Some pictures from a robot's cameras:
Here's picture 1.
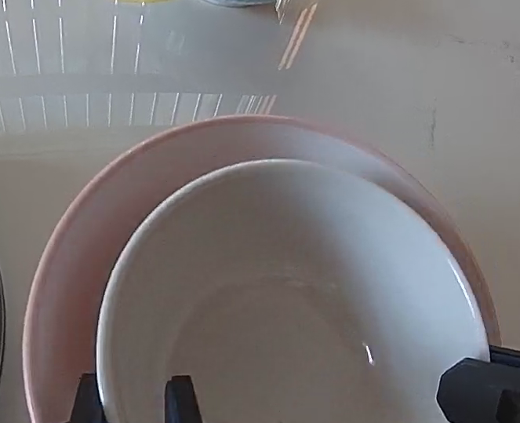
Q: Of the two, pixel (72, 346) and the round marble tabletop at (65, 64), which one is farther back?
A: The round marble tabletop at (65, 64).
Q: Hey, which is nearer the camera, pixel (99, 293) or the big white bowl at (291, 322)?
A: Pixel (99, 293).
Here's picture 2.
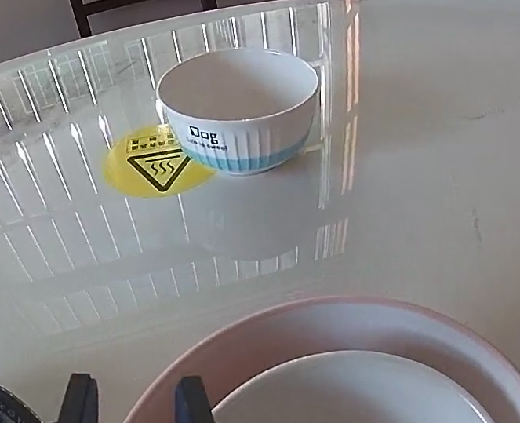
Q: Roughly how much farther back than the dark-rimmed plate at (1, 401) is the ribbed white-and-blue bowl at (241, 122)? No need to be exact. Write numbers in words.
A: Eleven centimetres.
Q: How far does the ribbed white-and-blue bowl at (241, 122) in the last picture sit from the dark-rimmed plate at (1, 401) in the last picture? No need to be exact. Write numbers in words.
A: Twenty-one centimetres.
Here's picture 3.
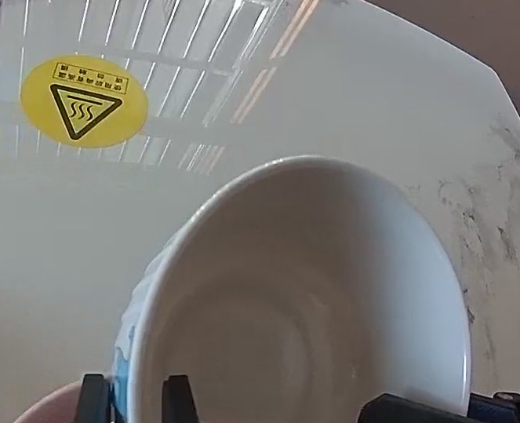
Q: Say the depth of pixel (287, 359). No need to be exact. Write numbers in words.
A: Seventeen centimetres.
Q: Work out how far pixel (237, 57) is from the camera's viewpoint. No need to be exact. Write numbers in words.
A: Forty-five centimetres.
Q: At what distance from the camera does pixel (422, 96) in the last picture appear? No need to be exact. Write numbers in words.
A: Fifty-nine centimetres.
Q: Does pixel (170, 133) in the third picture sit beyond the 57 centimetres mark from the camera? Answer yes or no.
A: No.
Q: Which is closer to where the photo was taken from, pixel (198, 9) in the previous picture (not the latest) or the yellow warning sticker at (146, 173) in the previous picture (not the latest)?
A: The yellow warning sticker at (146, 173) in the previous picture (not the latest).
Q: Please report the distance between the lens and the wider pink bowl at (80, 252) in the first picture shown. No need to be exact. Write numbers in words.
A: Twelve centimetres.
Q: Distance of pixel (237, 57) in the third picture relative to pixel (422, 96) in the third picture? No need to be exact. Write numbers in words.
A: Twenty-seven centimetres.
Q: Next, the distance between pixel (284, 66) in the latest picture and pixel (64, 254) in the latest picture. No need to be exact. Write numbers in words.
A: Thirty-one centimetres.
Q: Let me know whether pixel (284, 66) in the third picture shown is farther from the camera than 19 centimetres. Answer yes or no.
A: Yes.
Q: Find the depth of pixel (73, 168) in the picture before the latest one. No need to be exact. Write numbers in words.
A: Thirty-seven centimetres.
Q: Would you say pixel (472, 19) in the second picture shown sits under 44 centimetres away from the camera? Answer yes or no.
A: No.
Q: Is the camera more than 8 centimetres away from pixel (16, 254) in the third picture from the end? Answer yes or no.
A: Yes.
